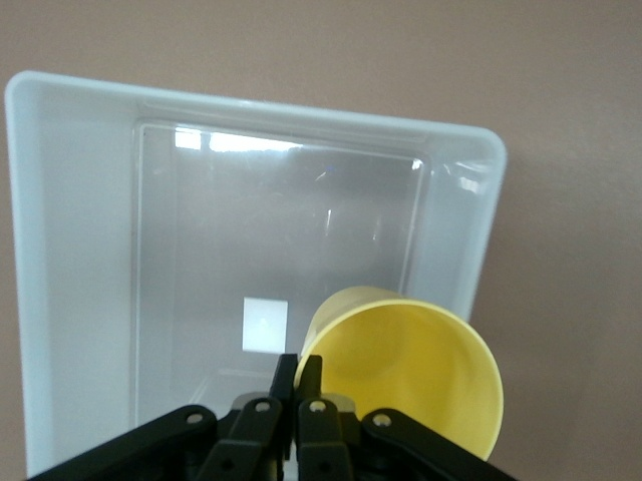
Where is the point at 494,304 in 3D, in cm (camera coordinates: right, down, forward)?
(13.5, 4.7, 30.8)

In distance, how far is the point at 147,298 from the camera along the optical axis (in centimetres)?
31.4

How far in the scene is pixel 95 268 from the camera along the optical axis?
268 mm

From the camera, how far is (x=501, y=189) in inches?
11.40

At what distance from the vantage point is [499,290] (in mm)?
306

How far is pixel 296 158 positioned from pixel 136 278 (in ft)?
0.526

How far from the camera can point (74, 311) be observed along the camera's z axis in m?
0.251

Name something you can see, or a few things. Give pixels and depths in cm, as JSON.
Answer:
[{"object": "bin", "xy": [70, 250], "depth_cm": 23.9}, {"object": "small white label", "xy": [265, 326], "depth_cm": 31.7}, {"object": "cup", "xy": [410, 370], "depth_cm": 20.9}]

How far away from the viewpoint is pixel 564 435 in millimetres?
330

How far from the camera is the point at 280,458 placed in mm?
118

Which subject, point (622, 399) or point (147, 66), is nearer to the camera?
point (147, 66)

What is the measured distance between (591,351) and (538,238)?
4.22 inches

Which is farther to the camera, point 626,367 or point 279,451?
point 626,367

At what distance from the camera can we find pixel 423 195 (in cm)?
29.2

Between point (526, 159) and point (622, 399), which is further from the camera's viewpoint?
point (622, 399)

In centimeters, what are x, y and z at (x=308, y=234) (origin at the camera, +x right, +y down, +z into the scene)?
(-1.2, -0.8, 30.0)

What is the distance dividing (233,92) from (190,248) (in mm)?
122

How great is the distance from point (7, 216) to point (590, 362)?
48.4 cm
